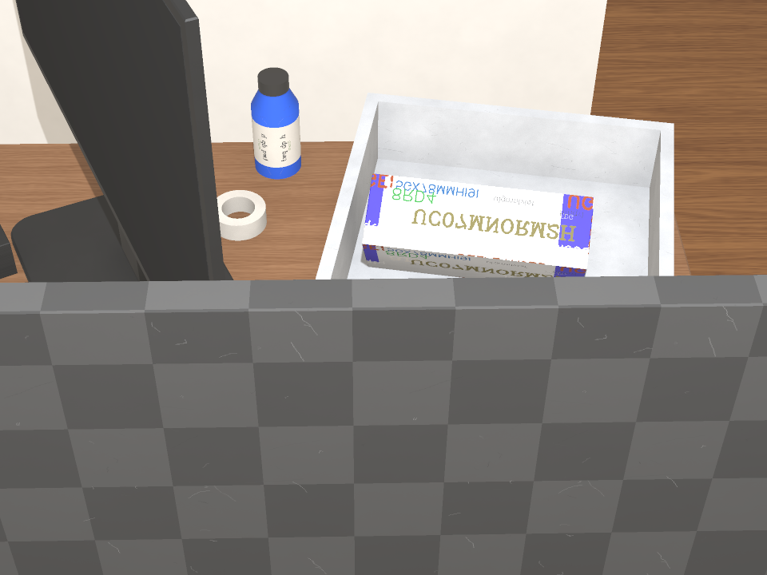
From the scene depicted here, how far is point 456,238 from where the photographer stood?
117.0 centimetres

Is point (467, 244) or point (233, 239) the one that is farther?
point (233, 239)

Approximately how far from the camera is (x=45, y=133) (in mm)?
1811

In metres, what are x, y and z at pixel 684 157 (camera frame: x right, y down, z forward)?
(0.585, -0.252, 2.584)

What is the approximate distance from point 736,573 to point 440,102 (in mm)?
673

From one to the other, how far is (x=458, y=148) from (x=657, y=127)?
0.645 ft

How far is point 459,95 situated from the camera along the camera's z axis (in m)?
1.784

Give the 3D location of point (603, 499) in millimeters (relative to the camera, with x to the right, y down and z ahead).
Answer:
(114, 110, 689)

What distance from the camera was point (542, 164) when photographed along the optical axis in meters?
1.327

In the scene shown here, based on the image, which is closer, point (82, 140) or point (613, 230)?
point (82, 140)

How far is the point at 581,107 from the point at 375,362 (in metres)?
1.253

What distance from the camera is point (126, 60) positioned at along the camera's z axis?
0.903 meters

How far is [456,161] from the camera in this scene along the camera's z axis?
1.341 m

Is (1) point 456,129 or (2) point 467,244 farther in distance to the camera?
(1) point 456,129

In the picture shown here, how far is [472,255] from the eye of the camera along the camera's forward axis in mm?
1164

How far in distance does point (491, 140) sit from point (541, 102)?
0.501m

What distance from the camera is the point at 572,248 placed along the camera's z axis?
1.160m
